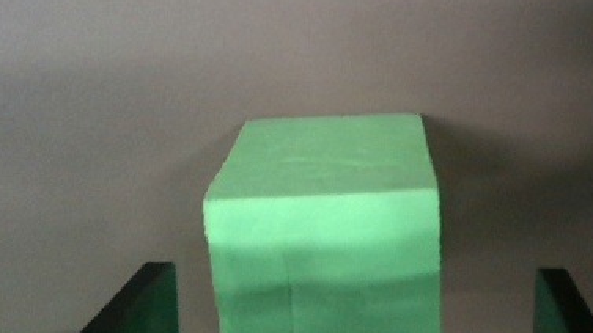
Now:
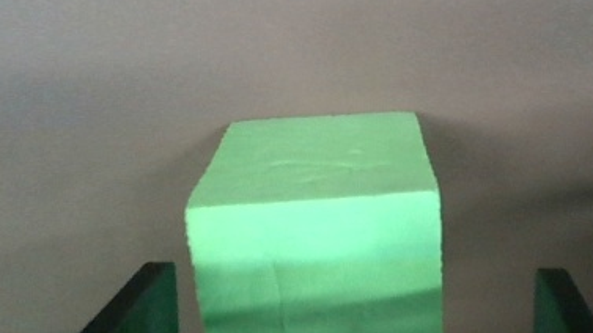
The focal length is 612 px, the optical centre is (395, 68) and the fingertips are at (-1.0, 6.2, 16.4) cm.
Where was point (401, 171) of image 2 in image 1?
[404, 171]
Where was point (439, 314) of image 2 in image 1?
[437, 306]
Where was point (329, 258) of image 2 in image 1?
[334, 251]
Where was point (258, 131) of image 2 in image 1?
[272, 129]
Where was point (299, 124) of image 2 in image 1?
[310, 124]
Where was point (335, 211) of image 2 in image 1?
[341, 207]
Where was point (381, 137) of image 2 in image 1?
[386, 137]
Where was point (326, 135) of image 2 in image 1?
[335, 135]
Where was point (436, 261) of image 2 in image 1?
[435, 256]
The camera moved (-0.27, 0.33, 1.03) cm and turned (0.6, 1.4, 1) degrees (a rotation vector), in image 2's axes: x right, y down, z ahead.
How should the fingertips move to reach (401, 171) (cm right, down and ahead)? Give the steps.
Same point in image 1: (404, 171)
Lens distortion: small
With the camera's turn undone = (404, 171) rotated by (-0.6, -1.4, -1) degrees = (391, 178)
Parallax in x = 391 - 401 = -10 px
Pixels from centre = 391 - 395 = -4 px
Depth = (focal length * move right - pixels from centre * move ahead) / parallax = (612 * (-0.27) - (-4) * 1.03) / (-10) = (-165.24 - (-4.12)) / (-10) = -161.12 / (-10) = 16.1 cm
Right of the camera = (x - centre x) * depth / focal length = (401 - 395) * 16.1 / 612 = 0.2 cm
Down from the camera = (y - centre y) * depth / focal length = (171 - 68) * 16.1 / 612 = 2.7 cm
From the fingertips = (right, down, depth) - fingertips = (0.2, 2.7, 16.1) - (-1.0, 6.2, 16.4) = (1.2, -3.5, -0.3) cm
Between the fingers? no
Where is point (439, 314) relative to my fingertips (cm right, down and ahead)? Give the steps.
Same point in image 1: (437, 306)
Lens distortion: small
With the camera's turn undone = (437, 306) rotated by (-0.6, -1.4, -1) degrees = (426, 312)
Parallax in x = 426 - 439 = -13 px
Pixels from centre = 426 - 395 = 31 px
Depth = (focal length * move right - pixels from centre * move ahead) / parallax = (612 * (-0.27) - 31 * 1.03) / (-13) = (-165.24 - 31.93) / (-13) = -197.17 / (-13) = 15.2 cm
Right of the camera = (x - centre x) * depth / focal length = (439 - 395) * 15.2 / 612 = 1.1 cm
Down from the camera = (y - centre y) * depth / focal length = (314 - 68) * 15.2 / 612 = 6.1 cm
From the fingertips = (right, down, depth) - fingertips = (1.1, 6.1, 15.2) - (-1.0, 6.2, 16.4) = (2.1, -0.1, -1.2) cm
Between the fingers? maybe
